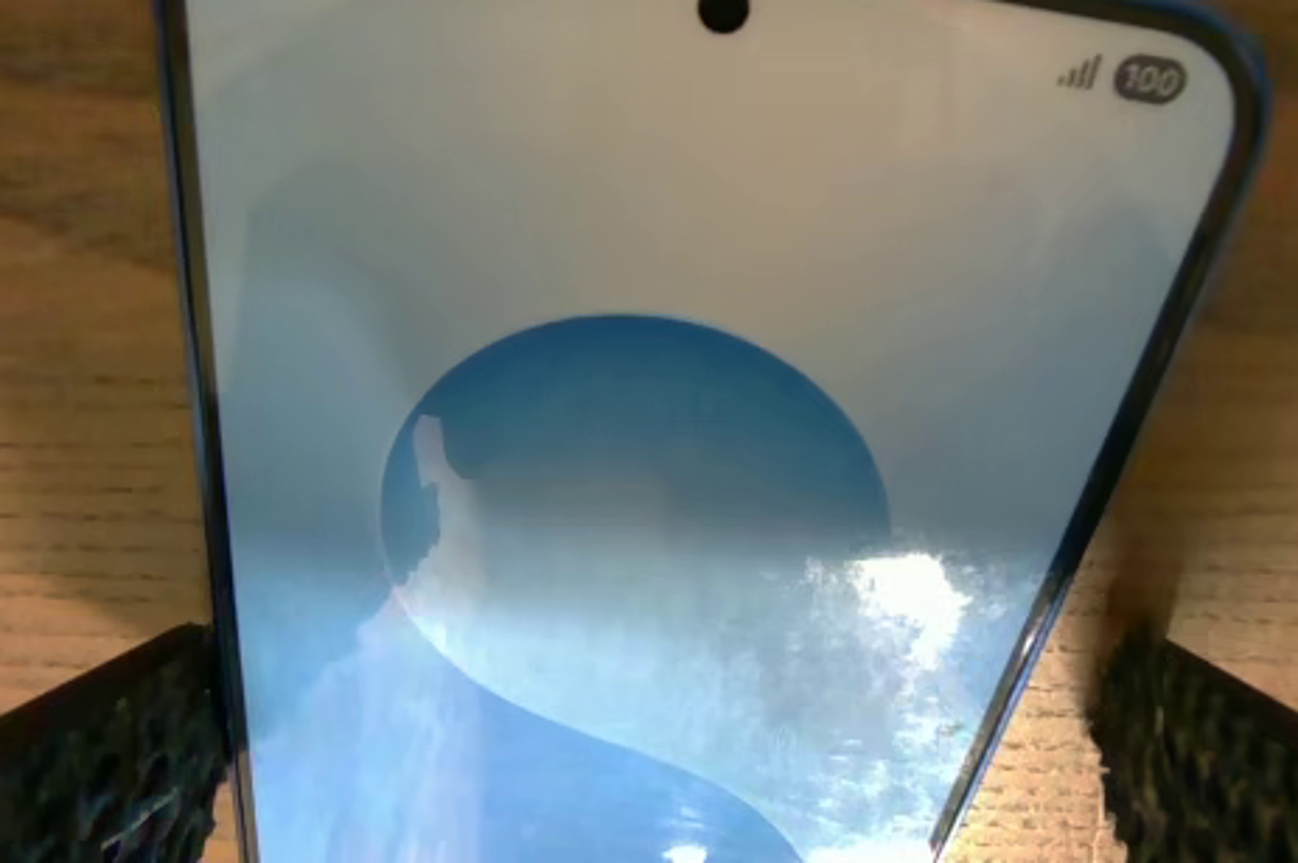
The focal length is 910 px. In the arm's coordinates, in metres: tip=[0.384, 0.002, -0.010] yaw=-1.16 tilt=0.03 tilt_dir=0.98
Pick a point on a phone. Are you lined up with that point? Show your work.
Phone: pixel (705, 208)
Where the gripper would land: (667, 681)
Gap right in the image ≈ 0.002 m
Gap up in the image ≈ 0.053 m
Image right, in the arm's axes = (cos(yaw), sin(yaw)) = (cos(-1.16), sin(-1.16)) = (0.399, -0.917)
Image up, in the arm's axes = (-sin(yaw), cos(yaw)) = (0.917, 0.399)
Move = gap right × image right + gap up × image up = 0.002 × (0.399, -0.917) + 0.053 × (0.917, 0.399) = (0.049, 0.019) m
Target = tip + move = (0.384, 0.002) + (0.049, 0.019) = (0.433, 0.021) m
Length of the move = √(0.049² + 0.019²) = 0.053 m
Lined up (within 0.02 m)? 0.053 ≥ 0.02, so no
